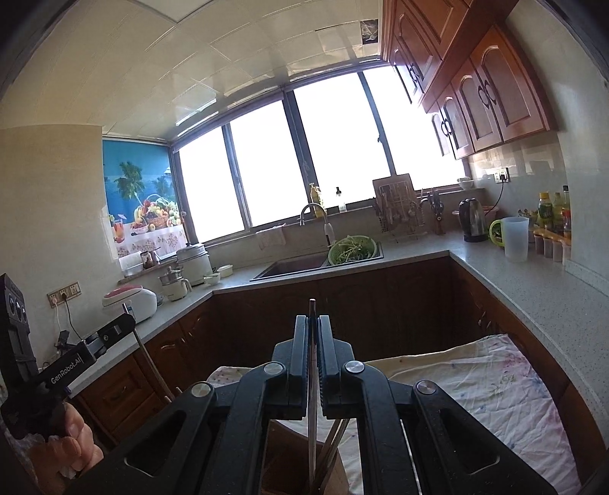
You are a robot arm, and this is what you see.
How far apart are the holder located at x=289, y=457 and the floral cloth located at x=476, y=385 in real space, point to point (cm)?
It's about 37.5 centimeters.

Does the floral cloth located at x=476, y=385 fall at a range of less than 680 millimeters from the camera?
yes

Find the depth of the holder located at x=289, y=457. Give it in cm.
It's 20.8 centimeters away.

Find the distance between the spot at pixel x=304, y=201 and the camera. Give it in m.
Approximately 1.922 meters.

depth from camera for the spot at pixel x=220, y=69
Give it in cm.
Close to 114.4 centimeters.

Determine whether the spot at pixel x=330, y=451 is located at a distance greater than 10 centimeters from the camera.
yes

